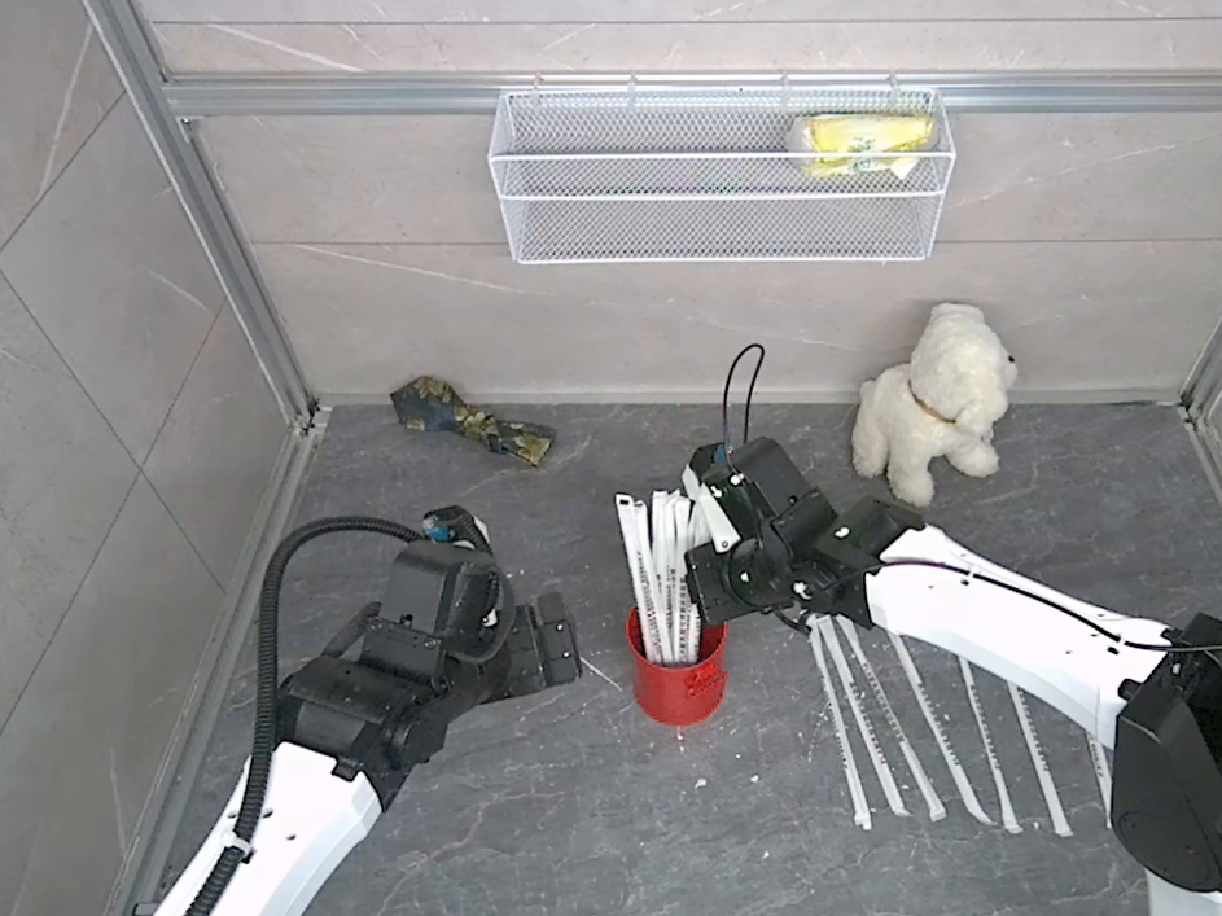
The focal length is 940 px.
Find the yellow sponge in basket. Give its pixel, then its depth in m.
(839, 149), 0.867 m
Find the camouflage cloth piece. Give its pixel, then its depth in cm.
(430, 402), 117.9 cm
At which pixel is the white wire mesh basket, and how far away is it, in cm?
(785, 165), 91.8 cm
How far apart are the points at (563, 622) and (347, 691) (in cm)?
20.2
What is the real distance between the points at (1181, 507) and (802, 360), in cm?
48.8
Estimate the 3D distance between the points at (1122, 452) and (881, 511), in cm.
66.7
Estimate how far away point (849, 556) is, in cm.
62.9
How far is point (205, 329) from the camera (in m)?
1.069
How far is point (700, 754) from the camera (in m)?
0.927
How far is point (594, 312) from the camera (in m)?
1.169
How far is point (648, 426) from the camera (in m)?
1.209
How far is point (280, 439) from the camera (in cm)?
126.8
